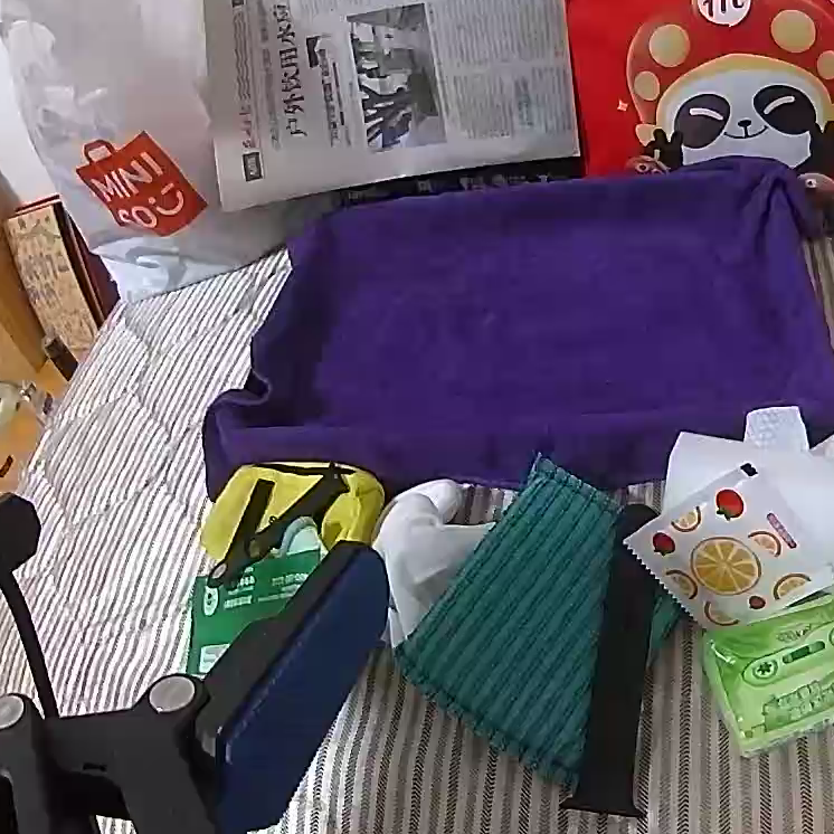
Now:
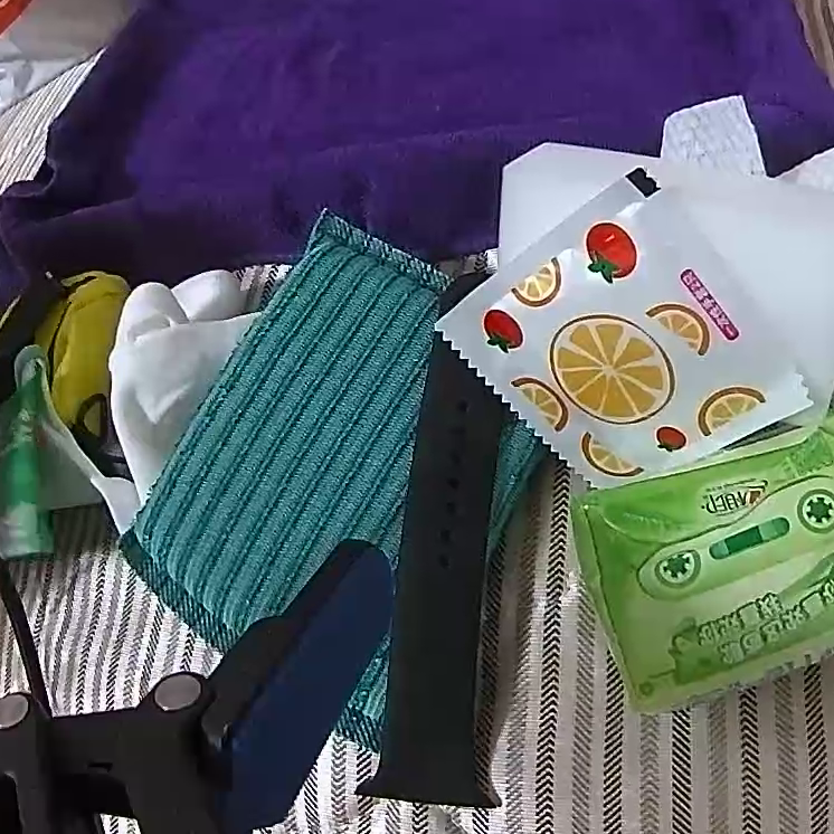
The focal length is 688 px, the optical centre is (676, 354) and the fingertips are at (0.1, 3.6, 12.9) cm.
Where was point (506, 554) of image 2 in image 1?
[656, 671]
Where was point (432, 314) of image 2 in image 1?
[615, 530]
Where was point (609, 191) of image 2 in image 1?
[730, 473]
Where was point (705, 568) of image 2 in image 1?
[780, 669]
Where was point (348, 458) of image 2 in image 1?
[562, 614]
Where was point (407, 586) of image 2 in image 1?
[602, 686]
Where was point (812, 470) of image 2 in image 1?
out of view
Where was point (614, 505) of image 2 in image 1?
[725, 640]
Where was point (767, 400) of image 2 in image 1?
[811, 580]
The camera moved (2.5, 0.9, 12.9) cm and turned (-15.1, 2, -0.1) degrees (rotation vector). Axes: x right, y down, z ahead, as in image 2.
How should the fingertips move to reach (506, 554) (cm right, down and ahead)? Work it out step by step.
Same point in image 1: (656, 671)
Lens distortion: large, but it mostly cancels out here
Without the rotation = (656, 671) rotated by (15.1, -2, 0.1) degrees = (634, 471)
Shift in x = 634 - 506 = 128 px
Pixels from centre = 634 - 676 = -42 px
Depth = (focal length * move right - pixels from centre * move ahead) / shift = (688 * 2.5 - (-42) * 12.9) / 128 = (1720 - (-541.8)) / 128 = 2261.8 / 128 = 17.7 cm
Right of the camera ≈ -4.6 cm
Down from the camera ≈ 5.5 cm
Offset = (right, down, depth) - fingertips = (-4.6, 5.5, 17.7) - (0.1, 3.6, 12.9) = (-4.7, 1.9, 4.8) cm
Would the fingertips close on that exact spot? no
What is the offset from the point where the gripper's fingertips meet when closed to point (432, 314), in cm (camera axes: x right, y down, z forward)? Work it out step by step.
Same point in image 1: (615, 530)
Lens distortion: small
Without the rotation = (615, 530) rotated by (15.1, -2, 0.1) degrees = (593, 345)
Shift in x = 593 - 432 = 161 px
Pixels from centre = 593 - 676 = -83 px
Depth = (focal length * move right - pixels from centre * move ahead) / shift = (688 * 2.5 - (-83) * 12.9) / 161 = (1720 - (-1070.7)) / 161 = 2790.7 / 161 = 17.3 cm
Right of the camera ≈ -6.4 cm
Down from the camera ≈ -1.0 cm
Offset = (right, down, depth) - fingertips = (-6.4, -1.0, 17.3) - (0.1, 3.6, 12.9) = (-6.5, -4.6, 4.4) cm
Would the fingertips close on that exact spot? no
